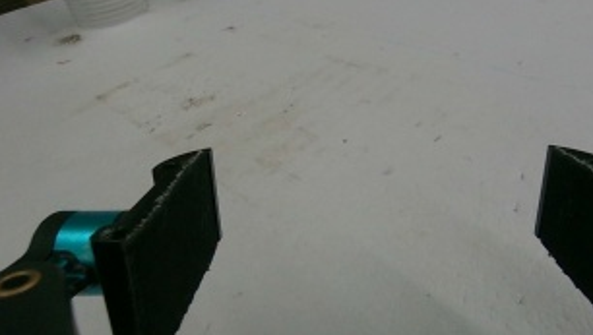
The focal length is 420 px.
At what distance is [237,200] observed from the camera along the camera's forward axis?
0.190 m

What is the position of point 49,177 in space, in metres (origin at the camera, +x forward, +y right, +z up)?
(0.230, -0.128, -0.005)

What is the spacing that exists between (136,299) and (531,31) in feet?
0.933

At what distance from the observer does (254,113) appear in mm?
242

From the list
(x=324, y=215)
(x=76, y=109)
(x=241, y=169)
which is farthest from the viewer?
(x=76, y=109)

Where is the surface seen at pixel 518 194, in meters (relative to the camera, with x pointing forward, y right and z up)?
(0.161, 0.089, -0.011)

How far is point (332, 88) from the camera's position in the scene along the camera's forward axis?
249 mm

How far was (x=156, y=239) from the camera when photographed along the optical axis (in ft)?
0.251

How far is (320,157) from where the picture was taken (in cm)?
20.1

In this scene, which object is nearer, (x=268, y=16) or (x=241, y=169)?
(x=241, y=169)

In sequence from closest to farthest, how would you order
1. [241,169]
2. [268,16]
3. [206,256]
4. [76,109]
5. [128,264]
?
[128,264] → [206,256] → [241,169] → [76,109] → [268,16]

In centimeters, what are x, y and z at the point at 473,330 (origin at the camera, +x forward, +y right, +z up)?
(12.6, 5.4, -5.0)

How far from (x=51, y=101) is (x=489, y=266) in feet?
0.957

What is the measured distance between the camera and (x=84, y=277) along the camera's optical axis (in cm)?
7.5

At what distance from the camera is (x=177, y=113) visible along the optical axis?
0.257 m

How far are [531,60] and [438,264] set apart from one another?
158 mm

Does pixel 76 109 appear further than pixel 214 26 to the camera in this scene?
No

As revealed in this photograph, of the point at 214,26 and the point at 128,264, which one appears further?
the point at 214,26

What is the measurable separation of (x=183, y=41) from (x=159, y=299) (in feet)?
0.993

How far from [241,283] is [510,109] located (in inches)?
6.05

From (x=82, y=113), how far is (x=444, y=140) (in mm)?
222

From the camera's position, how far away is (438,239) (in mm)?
153

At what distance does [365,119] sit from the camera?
0.717 feet
